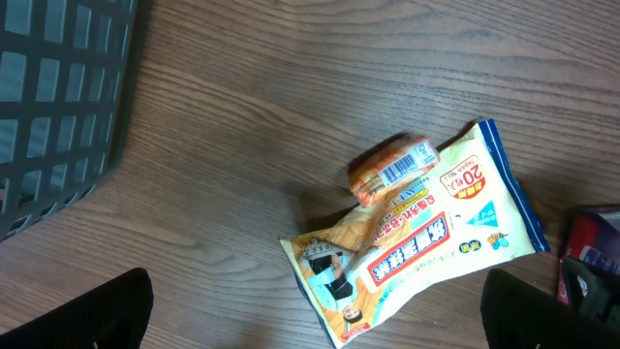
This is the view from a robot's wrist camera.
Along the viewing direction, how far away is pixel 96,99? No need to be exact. Close to 24 cm.
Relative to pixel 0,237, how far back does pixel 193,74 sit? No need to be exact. That's about 11 cm.
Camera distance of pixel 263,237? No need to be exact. Depth: 33 cm.
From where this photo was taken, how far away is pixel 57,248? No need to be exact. Around 35 cm.
